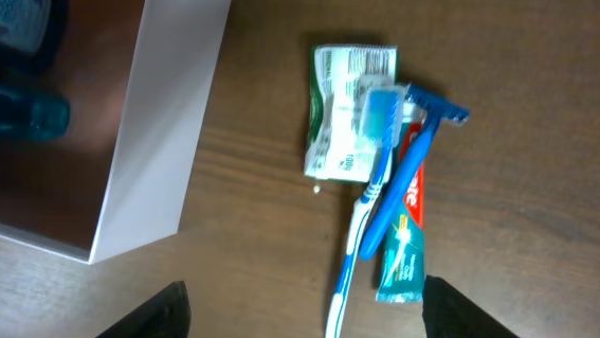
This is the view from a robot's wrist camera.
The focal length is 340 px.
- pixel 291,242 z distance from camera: 25.7 centimetres
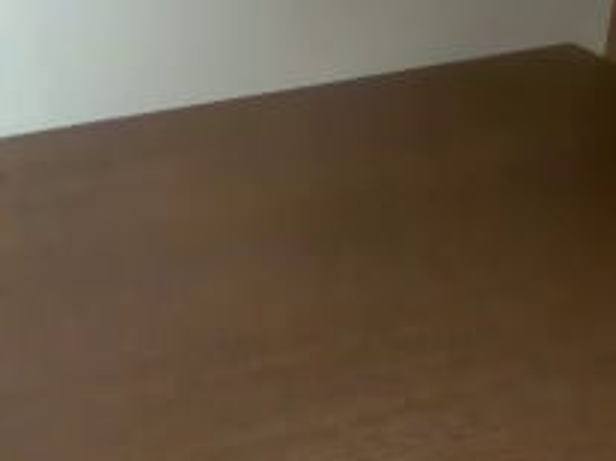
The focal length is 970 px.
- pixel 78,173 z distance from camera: 56.9 centimetres
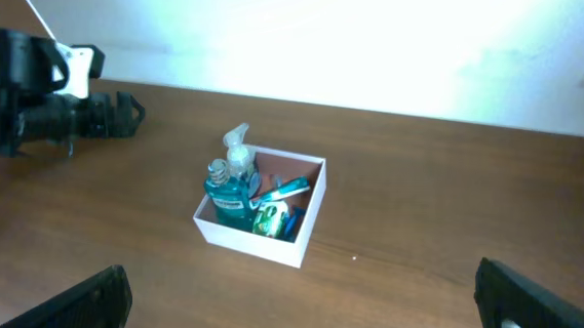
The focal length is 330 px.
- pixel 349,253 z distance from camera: 61.4 centimetres
